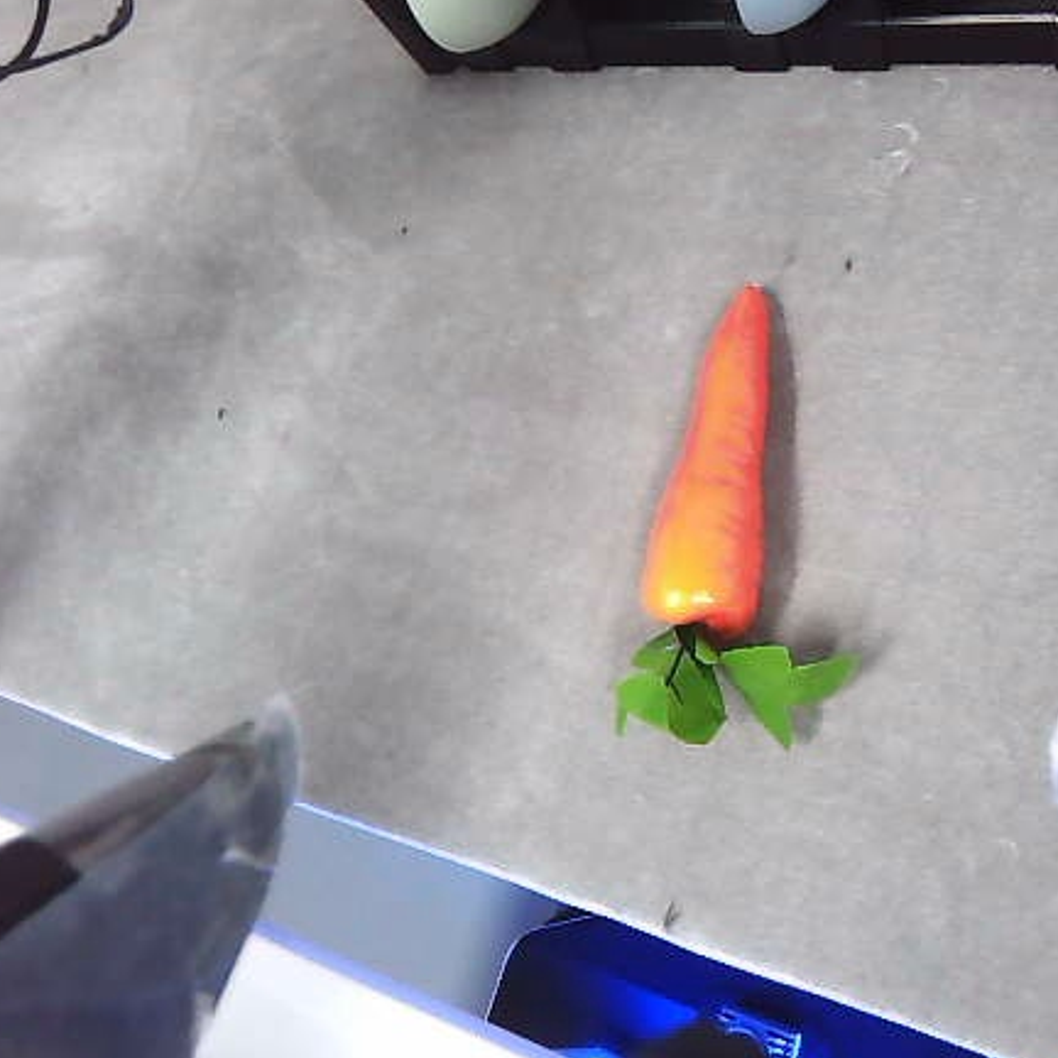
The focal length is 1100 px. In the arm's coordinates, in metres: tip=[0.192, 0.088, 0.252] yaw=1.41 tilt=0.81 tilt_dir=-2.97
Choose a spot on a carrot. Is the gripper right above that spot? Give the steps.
Carrot: at (711, 471)
Where the gripper would land: (935, 887)
Gap right in the image: about -0.062 m
Gap up in the image: about 0.137 m
Image right, in the arm's axes = (cos(yaw), sin(yaw)) = (cos(1.41), sin(1.41)) = (0.160, 0.987)
Image up, in the arm's axes = (-sin(yaw), cos(yaw)) = (-0.987, 0.160)
Move = gap right * image right + gap up * image up = -0.062 * (0.160, 0.987) + 0.137 * (-0.987, 0.160) = (-0.145, -0.039) m
Goal = tip + move = (0.192, 0.088) + (-0.145, -0.039) = (0.047, 0.049) m
Distance to move = sqrt((-0.145)^2 + (-0.039)^2) = 0.150 m
Lined up (within 0.02 m)? 0.150 >= 0.02, so no
